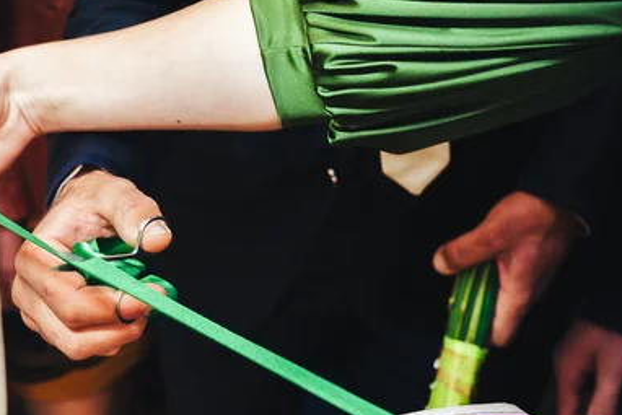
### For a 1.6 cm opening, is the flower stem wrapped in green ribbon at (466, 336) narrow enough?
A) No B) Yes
A)

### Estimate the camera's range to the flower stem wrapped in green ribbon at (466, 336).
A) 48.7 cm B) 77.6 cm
B)

